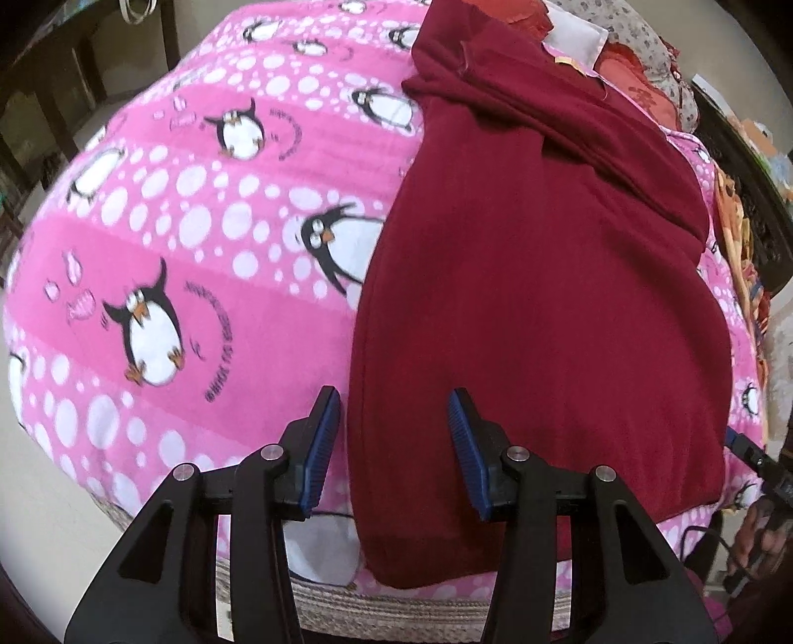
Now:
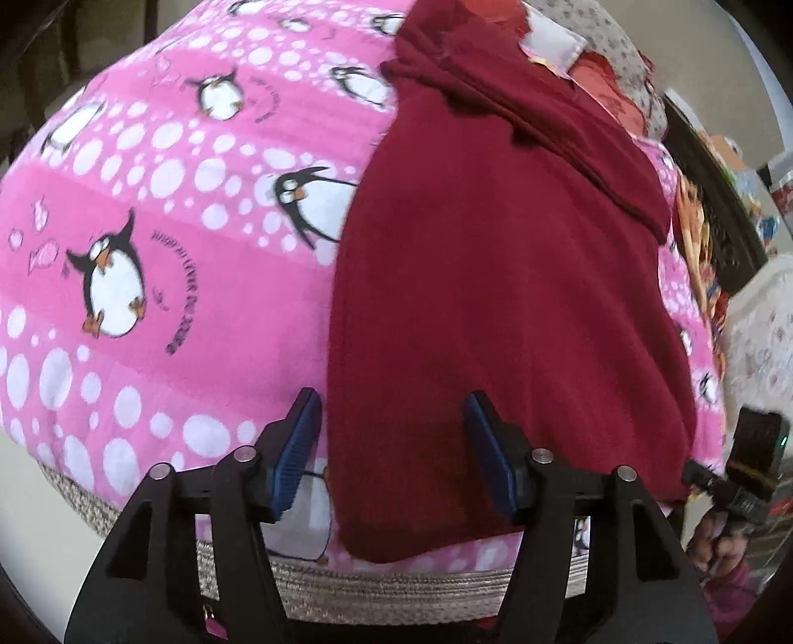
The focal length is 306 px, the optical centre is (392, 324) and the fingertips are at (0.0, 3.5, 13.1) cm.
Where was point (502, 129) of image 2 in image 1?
[532, 142]
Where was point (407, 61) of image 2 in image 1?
[429, 77]
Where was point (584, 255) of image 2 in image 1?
[619, 267]
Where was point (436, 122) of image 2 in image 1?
[465, 142]
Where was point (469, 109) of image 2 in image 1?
[499, 124]
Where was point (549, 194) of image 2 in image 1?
[584, 209]
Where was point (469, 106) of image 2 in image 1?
[499, 121]
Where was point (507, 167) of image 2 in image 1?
[538, 183]
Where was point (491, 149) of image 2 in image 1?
[521, 166]
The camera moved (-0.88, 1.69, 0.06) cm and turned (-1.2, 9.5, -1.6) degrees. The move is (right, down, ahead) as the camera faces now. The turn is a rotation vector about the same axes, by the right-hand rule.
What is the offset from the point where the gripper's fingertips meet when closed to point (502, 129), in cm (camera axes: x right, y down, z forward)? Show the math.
Same point in image 1: (532, 142)
Lens distortion: too large to triangulate
Depth by eye: about 20.4 cm
Right of the camera: about 9.1 cm
Down from the camera: about -16.1 cm
From the fingertips = (right, down, depth) - fingertips = (9.1, -16.1, 20.4) - (0.0, 3.5, 13.1) = (9.1, -19.6, 7.3) cm
Between the fingers? no
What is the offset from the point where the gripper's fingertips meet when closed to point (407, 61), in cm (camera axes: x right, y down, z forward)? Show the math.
Same point in image 1: (429, 77)
Lens distortion: too large to triangulate
Depth by eye: about 18.7 cm
Right of the camera: about 1.2 cm
Down from the camera: about -22.2 cm
From the fingertips = (right, down, depth) - fingertips = (1.2, -22.2, 18.7) - (0.0, 3.5, 13.1) = (1.2, -25.7, 5.6) cm
Between the fingers? no
